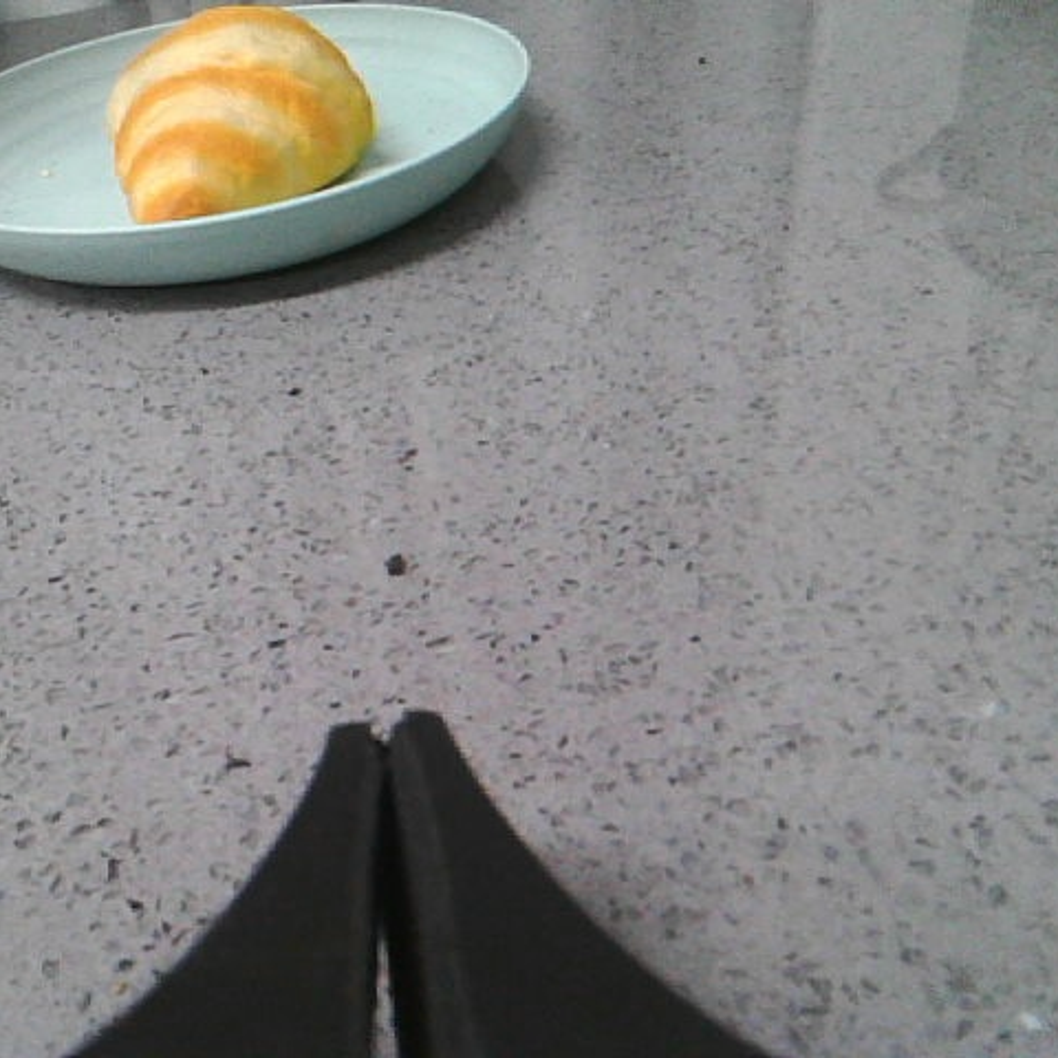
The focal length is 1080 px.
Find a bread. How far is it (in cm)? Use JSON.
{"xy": [239, 111], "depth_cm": 31.4}
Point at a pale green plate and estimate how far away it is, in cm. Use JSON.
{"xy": [12, 188], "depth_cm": 37.4}
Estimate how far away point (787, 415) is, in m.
0.225
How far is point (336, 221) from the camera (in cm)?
28.7
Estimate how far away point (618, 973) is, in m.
0.069
